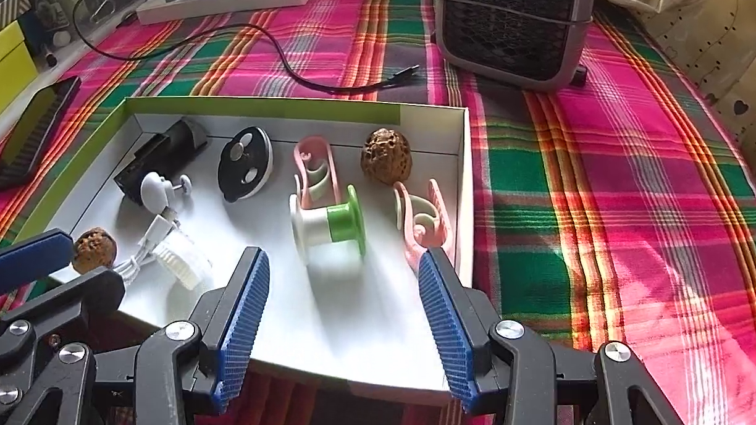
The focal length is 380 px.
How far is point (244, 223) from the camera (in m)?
0.203
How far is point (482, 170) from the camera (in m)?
0.214
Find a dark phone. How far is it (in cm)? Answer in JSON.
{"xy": [33, 133], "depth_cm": 29.0}
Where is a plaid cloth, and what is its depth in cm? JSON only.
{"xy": [622, 219], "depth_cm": 17.4}
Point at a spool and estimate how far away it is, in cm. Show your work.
Position in the image: (338, 222)
Edge pixels: (292, 229), (363, 219)
Apparent size = √((363 − 292)² + (229 − 219)²) = 72 px
True size ≈ 3.1 cm
Distance = focal length × true size ÷ apparent size = 380 × 3.1 ÷ 72 = 16.4 cm
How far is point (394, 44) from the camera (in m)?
0.331
